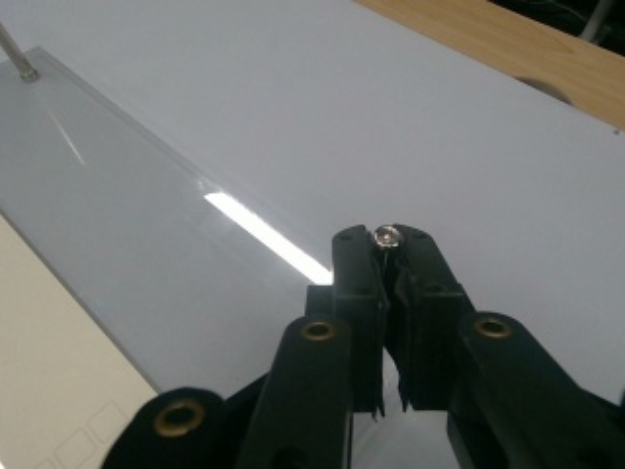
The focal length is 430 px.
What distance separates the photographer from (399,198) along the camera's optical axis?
0.18 m

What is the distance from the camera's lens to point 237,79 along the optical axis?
0.22 meters

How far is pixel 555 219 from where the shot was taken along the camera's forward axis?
0.17 metres

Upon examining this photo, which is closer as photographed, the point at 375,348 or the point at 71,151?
the point at 375,348

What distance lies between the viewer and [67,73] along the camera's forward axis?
22.6 cm

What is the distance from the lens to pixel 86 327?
0.15m

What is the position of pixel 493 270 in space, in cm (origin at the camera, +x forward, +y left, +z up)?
(15.7, -6.9, -1.4)

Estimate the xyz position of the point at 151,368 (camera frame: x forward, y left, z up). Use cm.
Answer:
(14.0, 5.2, -4.3)

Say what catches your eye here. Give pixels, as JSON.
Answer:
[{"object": "small silver screw", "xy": [387, 235]}]

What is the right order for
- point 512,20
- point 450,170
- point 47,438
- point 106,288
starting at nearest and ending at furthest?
point 47,438
point 106,288
point 450,170
point 512,20

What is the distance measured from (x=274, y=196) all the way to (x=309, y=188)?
0.01 meters

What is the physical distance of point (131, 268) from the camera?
0.16 m

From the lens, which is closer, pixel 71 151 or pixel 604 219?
pixel 604 219

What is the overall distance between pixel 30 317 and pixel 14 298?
1.1cm

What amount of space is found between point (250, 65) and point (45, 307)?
151 millimetres

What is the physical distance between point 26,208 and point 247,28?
0.15 m

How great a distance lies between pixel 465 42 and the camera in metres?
0.27

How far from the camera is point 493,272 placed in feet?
0.51
